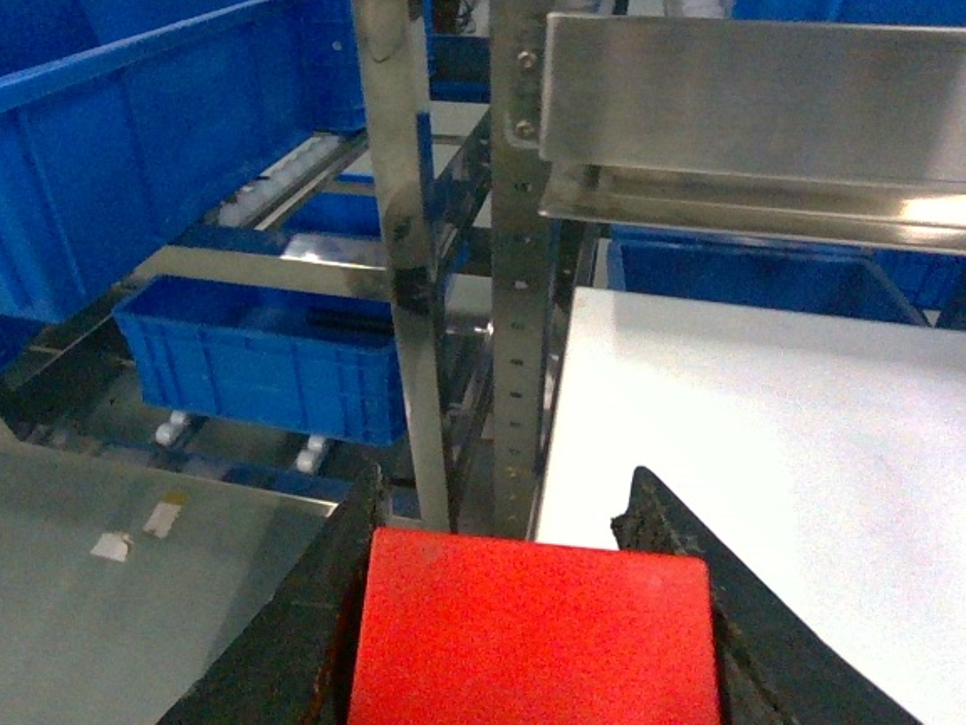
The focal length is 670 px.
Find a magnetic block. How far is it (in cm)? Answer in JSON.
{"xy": [530, 633], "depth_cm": 6.4}
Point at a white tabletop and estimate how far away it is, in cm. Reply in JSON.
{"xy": [748, 425], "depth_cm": 37.9}
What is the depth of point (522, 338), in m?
0.651
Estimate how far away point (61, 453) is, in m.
0.984
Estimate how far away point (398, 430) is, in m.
0.939
